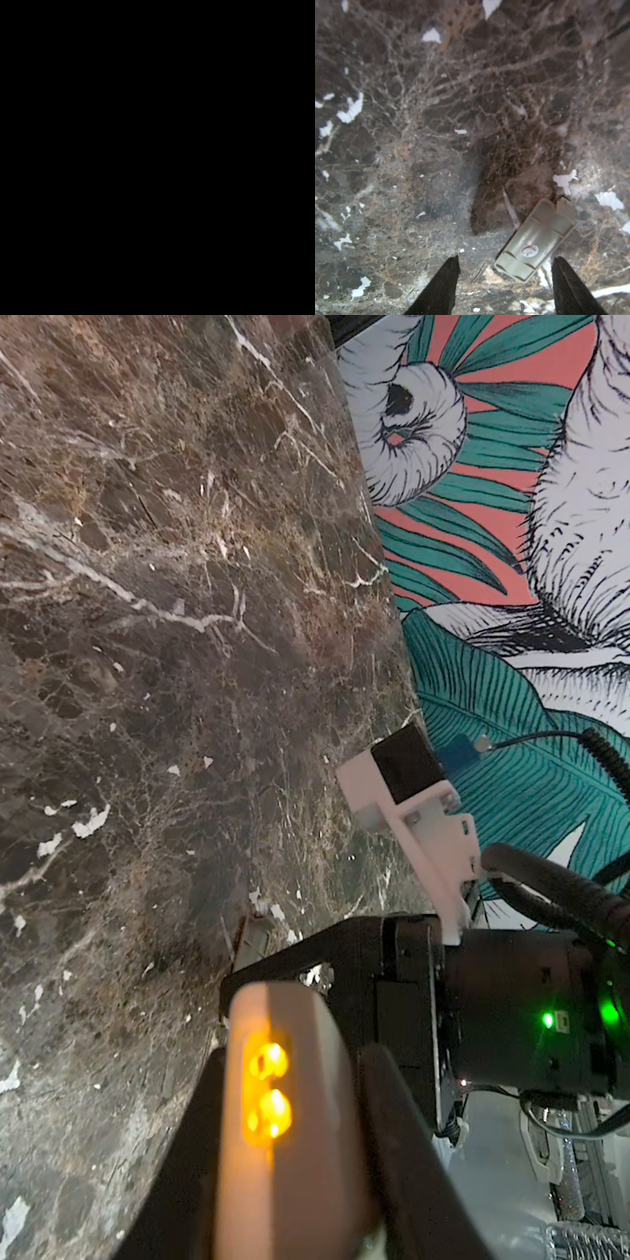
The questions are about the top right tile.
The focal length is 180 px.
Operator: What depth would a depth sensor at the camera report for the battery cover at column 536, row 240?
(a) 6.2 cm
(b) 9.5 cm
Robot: b
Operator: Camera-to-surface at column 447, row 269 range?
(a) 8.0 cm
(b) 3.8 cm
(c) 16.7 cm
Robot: a
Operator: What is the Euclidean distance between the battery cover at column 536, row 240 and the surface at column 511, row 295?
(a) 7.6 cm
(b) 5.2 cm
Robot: b
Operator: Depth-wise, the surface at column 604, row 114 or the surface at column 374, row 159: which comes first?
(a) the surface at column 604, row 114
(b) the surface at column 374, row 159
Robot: a
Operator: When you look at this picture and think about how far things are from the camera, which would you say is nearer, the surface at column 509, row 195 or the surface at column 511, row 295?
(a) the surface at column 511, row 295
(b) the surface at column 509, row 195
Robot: b
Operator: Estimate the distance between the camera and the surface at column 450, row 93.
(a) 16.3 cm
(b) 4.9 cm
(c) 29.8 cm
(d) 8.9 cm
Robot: d
